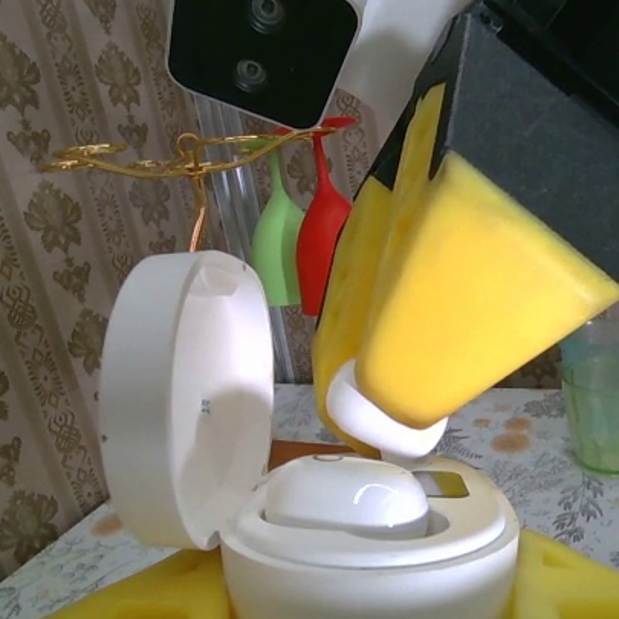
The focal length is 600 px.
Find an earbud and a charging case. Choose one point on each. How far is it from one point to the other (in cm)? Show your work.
Earbud: at (382, 428), depth ≈ 9.8 cm
Charging case: at (367, 573), depth ≈ 6.1 cm
Difference in the image plane ≈ 1.1 cm
Depth difference = 9.8 − 6.1 = 3.7 cm
Straight-line distance = √(difference in the image plane² + depth difference²) = √(1.1² + 3.7²) = 3.9 cm
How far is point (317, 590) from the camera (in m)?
0.062
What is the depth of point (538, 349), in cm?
9.1
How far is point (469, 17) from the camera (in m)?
0.104
